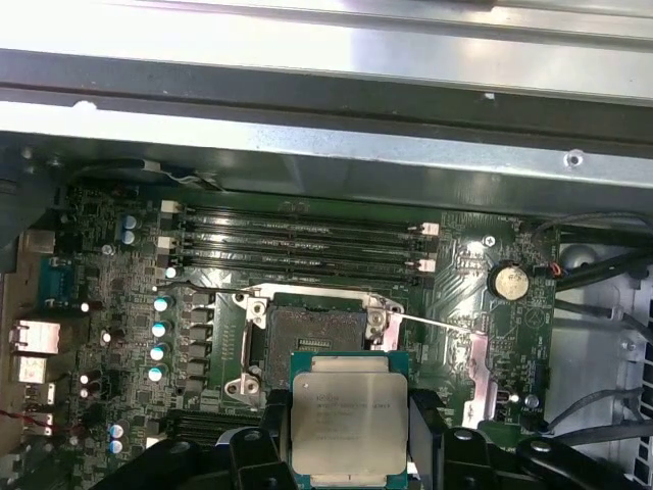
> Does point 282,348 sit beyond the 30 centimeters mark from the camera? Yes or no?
No.
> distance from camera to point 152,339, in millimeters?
245 millimeters.
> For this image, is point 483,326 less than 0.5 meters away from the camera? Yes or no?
Yes.
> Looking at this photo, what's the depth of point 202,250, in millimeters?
244 millimeters.
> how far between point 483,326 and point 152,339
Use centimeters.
20.2 centimeters.
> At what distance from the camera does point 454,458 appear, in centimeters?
10.3 centimeters.
